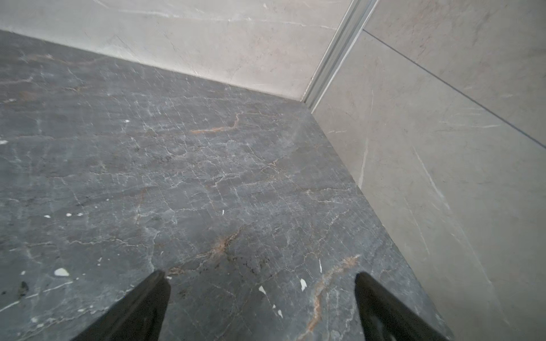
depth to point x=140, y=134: 24.9 cm
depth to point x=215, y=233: 20.4 cm
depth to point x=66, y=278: 14.3 cm
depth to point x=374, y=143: 38.1 cm
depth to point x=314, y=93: 50.5 cm
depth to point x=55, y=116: 22.1 cm
